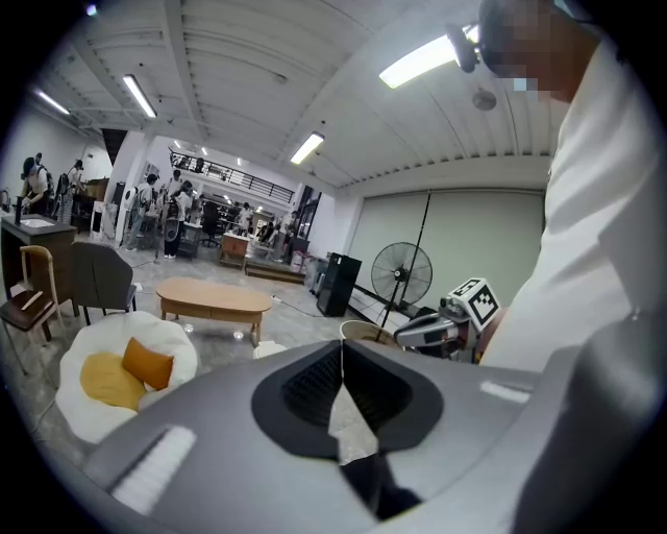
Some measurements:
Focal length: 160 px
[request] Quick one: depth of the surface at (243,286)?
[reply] 260.5 centimeters
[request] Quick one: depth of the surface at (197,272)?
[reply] 233.6 centimeters
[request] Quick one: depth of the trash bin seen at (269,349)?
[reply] 84.3 centimeters
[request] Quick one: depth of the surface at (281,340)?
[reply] 155.3 centimeters
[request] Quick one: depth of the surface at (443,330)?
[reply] 21.6 centimeters
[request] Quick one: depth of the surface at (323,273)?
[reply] 326.0 centimeters
